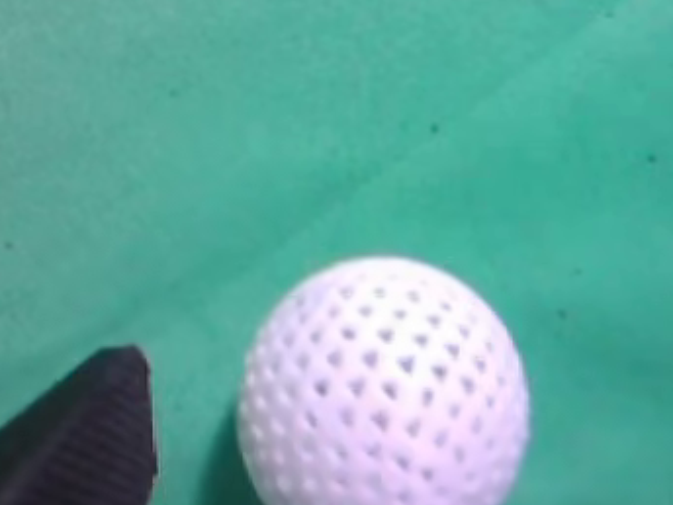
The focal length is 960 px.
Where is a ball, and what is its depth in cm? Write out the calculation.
Location: (384, 410)
Edge pixels: (239, 413), (529, 413)
Size in pixels = 529 - 239 = 290 px
Real size ≈ 3.9 cm
Depth = focal length · real size / size in pixels = 960 · 3.9 / 290 = 12.9 cm
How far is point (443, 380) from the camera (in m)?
0.12
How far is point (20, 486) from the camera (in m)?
0.08
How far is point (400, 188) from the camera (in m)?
0.16
